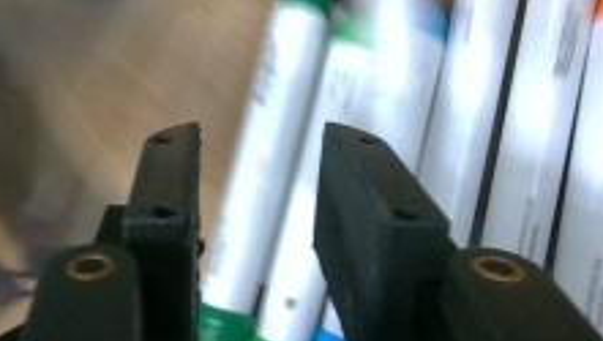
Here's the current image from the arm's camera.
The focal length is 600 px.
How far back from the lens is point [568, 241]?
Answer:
~0.151 metres
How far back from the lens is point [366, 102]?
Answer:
~0.162 metres
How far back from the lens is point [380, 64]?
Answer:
~0.163 metres
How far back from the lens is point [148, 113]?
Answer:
~0.201 metres
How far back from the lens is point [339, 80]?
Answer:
~0.165 metres
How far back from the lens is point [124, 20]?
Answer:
~0.206 metres
